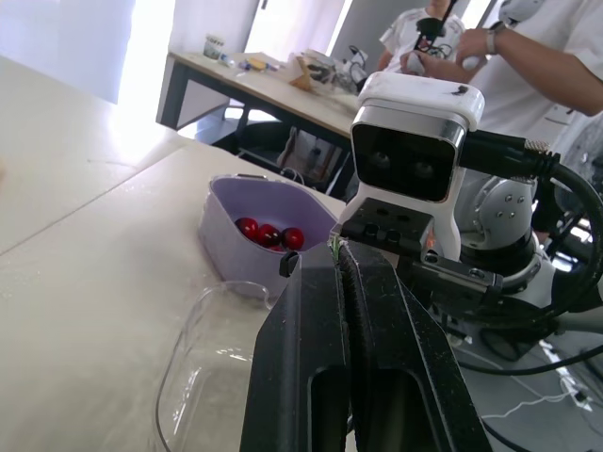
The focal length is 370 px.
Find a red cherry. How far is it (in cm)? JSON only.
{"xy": [248, 225], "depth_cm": 45.6}
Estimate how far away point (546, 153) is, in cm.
13.3
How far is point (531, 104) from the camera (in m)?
0.913
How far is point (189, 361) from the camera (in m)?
0.299
